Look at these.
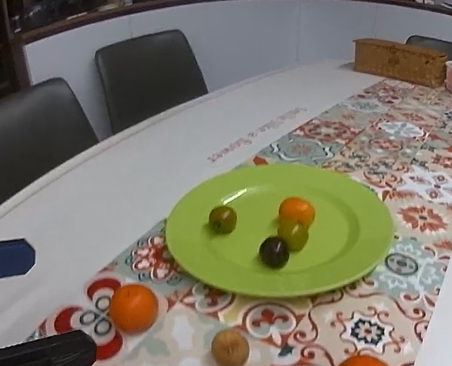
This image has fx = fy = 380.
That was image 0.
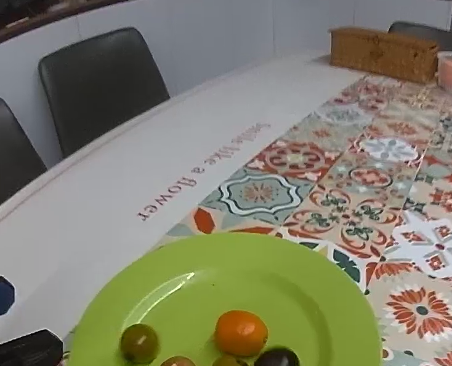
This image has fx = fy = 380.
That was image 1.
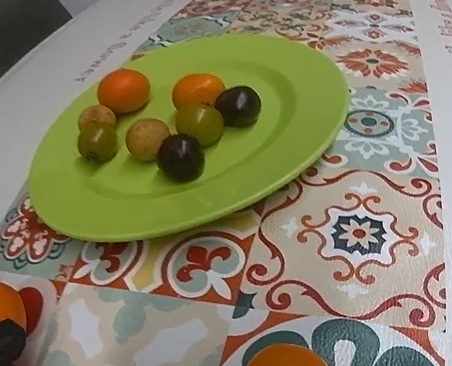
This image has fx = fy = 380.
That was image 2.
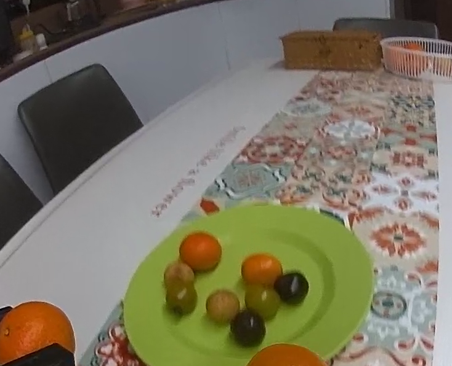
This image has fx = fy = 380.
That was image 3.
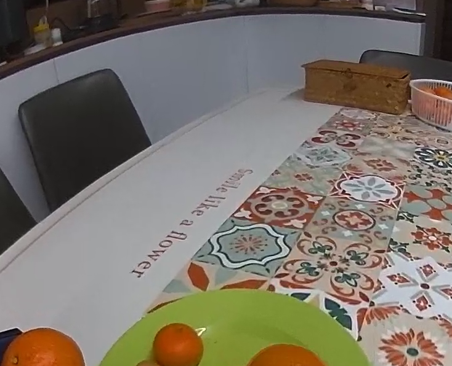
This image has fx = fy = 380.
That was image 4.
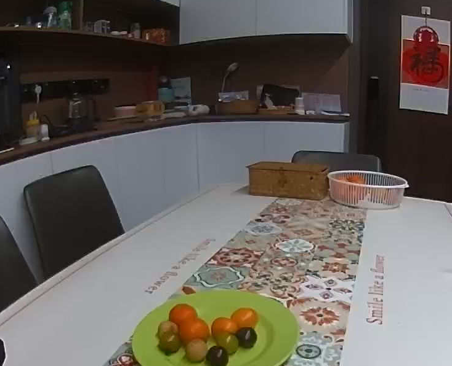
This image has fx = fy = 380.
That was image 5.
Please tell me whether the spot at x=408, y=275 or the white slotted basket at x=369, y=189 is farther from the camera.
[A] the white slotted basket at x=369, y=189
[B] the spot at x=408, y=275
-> [A] the white slotted basket at x=369, y=189
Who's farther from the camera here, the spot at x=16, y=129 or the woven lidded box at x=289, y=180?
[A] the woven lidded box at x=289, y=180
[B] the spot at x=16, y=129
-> [B] the spot at x=16, y=129
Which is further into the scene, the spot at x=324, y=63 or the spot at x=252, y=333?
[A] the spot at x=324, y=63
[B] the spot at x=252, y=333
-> [A] the spot at x=324, y=63
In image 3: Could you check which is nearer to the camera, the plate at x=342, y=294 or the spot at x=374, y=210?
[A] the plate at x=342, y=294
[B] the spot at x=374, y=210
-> [A] the plate at x=342, y=294
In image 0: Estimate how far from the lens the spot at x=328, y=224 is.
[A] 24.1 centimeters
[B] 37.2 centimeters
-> [B] 37.2 centimeters
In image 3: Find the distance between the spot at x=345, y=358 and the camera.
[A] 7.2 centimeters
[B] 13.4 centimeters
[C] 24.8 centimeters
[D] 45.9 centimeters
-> [C] 24.8 centimeters
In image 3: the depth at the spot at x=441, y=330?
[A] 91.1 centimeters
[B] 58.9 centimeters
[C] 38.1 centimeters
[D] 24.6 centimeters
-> [D] 24.6 centimeters
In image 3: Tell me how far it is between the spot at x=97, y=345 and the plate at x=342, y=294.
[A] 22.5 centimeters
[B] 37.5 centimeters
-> [A] 22.5 centimeters
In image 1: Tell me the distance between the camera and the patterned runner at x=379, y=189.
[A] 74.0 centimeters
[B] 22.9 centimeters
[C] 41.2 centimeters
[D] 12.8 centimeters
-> [C] 41.2 centimeters
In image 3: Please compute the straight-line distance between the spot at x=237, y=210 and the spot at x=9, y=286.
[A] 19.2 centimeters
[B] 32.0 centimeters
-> [B] 32.0 centimeters
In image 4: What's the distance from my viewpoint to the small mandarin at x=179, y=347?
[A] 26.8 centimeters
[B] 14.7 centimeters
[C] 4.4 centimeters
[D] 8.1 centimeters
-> [A] 26.8 centimeters
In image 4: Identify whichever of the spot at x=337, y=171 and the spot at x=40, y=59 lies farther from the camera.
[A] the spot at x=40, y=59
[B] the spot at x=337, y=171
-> [A] the spot at x=40, y=59
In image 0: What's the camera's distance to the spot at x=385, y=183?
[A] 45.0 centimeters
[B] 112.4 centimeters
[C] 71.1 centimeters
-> [A] 45.0 centimeters
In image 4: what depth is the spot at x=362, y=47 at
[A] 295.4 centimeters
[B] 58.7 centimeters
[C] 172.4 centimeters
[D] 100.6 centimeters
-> [C] 172.4 centimeters
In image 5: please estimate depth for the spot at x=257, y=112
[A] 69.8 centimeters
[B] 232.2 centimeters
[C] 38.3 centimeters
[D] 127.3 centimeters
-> [B] 232.2 centimeters
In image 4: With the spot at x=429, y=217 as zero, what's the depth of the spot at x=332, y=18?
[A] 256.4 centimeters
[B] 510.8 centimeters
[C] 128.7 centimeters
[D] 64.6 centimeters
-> [C] 128.7 centimeters
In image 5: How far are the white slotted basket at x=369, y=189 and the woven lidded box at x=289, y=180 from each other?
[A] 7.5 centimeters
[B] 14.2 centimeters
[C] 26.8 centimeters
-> [C] 26.8 centimeters
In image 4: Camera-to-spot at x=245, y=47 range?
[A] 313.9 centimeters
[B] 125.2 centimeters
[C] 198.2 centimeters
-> [C] 198.2 centimeters
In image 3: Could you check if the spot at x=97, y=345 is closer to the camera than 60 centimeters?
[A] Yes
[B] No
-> [A] Yes
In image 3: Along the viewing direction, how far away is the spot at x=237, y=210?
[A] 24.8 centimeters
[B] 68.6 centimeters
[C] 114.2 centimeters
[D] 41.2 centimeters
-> [D] 41.2 centimeters
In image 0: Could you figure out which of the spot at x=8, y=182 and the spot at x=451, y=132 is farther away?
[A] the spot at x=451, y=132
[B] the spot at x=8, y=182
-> [B] the spot at x=8, y=182
